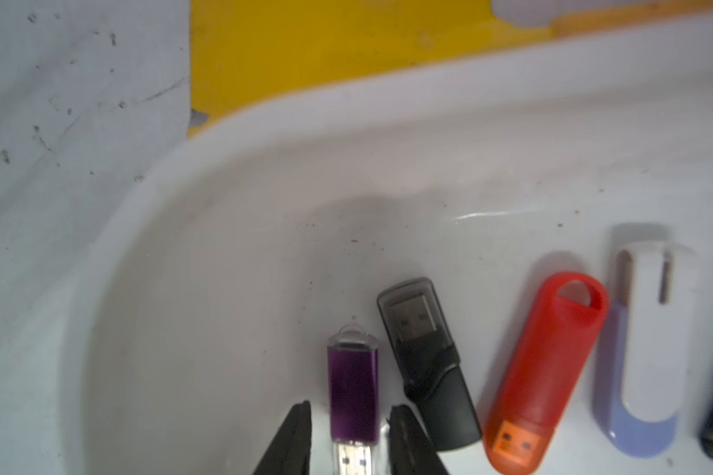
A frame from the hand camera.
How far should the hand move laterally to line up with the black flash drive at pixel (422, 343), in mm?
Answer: 22mm right
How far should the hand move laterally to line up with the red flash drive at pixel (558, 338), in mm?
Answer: 61mm right
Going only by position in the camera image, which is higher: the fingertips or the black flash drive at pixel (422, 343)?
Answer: The black flash drive at pixel (422, 343)
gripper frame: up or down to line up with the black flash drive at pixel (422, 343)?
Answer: Up
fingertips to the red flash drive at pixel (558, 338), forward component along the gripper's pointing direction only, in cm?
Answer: Around 0.6cm
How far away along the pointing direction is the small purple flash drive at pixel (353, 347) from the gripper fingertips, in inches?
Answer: Around 0.6in
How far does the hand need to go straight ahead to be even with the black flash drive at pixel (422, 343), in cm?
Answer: Around 1.1cm
